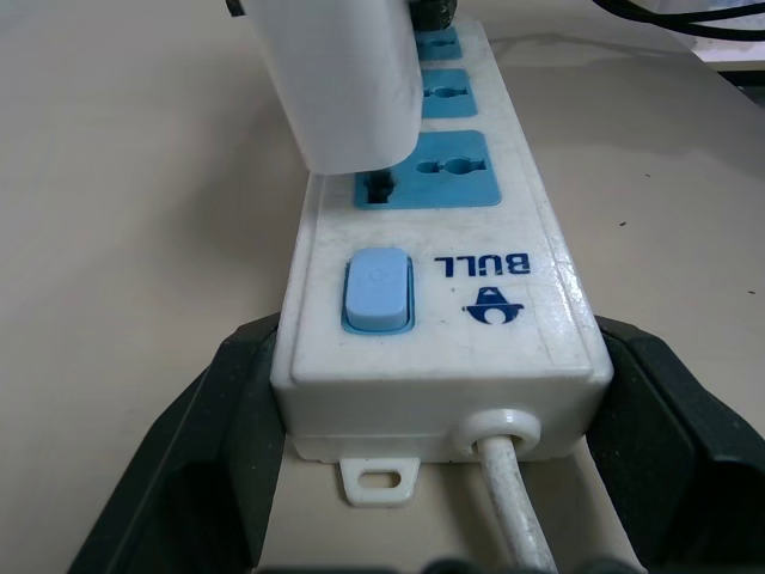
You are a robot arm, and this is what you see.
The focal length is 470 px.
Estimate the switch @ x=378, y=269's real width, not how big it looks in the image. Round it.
1 cm
